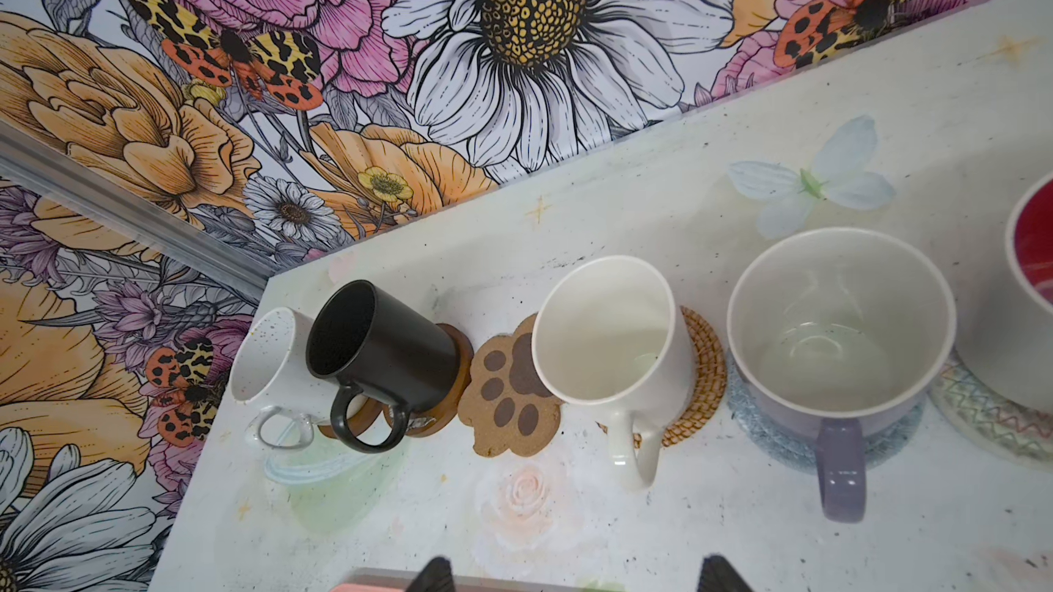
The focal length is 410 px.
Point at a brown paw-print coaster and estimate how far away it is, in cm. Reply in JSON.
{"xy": [511, 410], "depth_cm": 35.0}
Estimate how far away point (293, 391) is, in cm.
36.6
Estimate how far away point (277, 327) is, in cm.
40.8
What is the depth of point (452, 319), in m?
0.438
